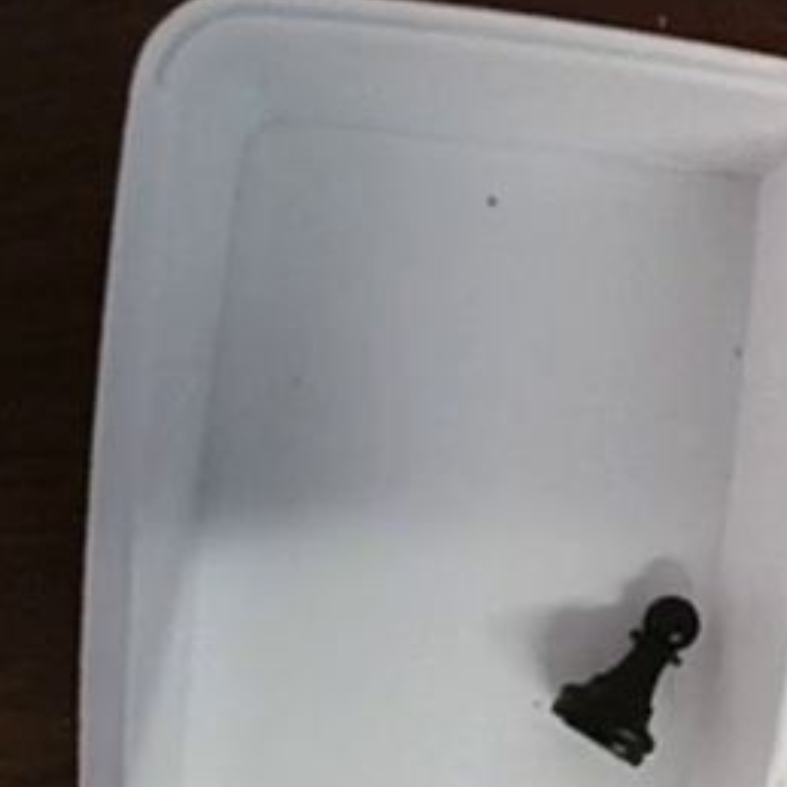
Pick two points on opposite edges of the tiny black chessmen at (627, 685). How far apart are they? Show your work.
Real size ≈ 2.4 cm
Endpoints: (593, 740), (682, 599)
Size in pixels = √((682 - 593)² + (740 - 599)²) = 167 px
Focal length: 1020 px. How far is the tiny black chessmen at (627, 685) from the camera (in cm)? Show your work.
Depth = focal length · real size / size in pixels = 1020 · 2.4 / 167 = 14.7 cm
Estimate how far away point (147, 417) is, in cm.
11.0
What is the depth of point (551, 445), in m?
0.14
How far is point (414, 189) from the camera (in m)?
0.14
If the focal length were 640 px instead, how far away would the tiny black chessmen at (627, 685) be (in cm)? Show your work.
Depth = focal length · real size / size in pixels = 640 · 2.4 / 167 = 9.2 cm
